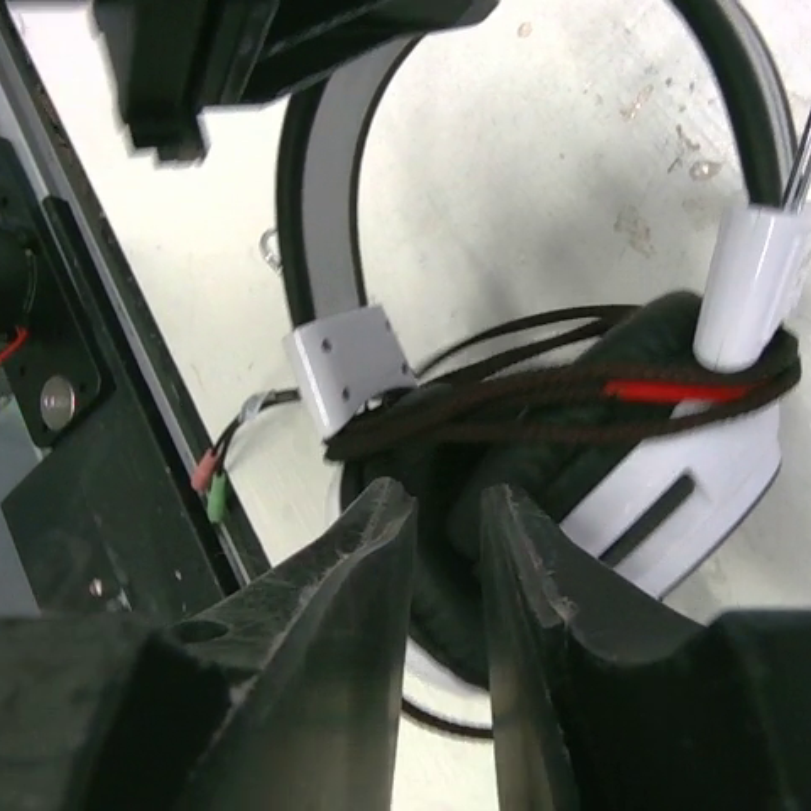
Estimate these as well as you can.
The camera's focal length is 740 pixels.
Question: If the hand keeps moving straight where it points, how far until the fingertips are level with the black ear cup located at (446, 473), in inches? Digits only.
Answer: 1.2

